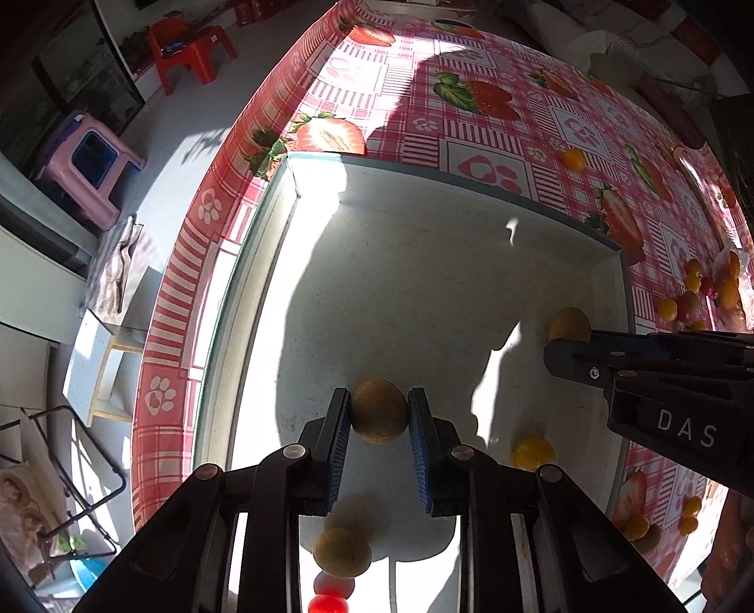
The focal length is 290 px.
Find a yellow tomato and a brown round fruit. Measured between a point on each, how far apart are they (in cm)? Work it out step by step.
Yellow tomato: at (533, 453), depth ≈ 11.7 cm
Brown round fruit: at (380, 411), depth ≈ 11.0 cm
Gap across the image ≈ 8.0 cm
Depth gap = 11.7 − 11.0 = 0.7 cm
Distance = √(gap across the image² + depth gap²) = √(8.0² + 0.7²) = 8.0 cm
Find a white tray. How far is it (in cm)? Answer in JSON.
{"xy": [424, 283], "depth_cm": 14.9}
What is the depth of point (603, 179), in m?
0.190
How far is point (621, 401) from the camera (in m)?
0.062
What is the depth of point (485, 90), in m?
0.211
